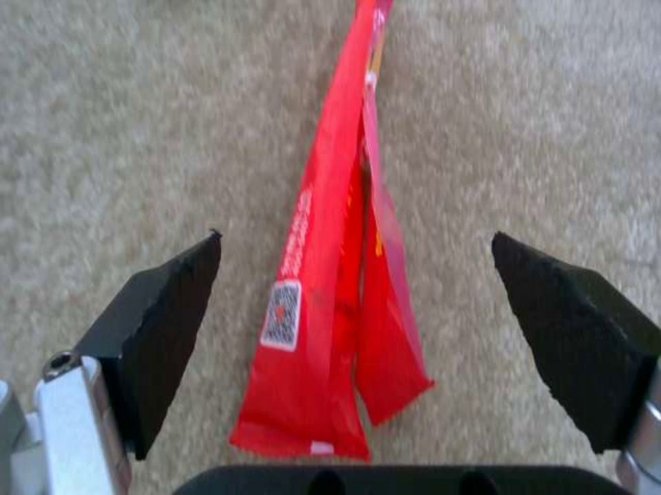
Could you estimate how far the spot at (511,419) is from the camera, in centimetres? 16.6 cm
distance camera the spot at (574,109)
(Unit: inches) 9.9 in
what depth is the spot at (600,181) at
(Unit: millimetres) 229 mm
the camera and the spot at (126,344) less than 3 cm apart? no
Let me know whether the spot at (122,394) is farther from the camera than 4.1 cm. yes
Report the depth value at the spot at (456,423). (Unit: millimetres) 162 mm
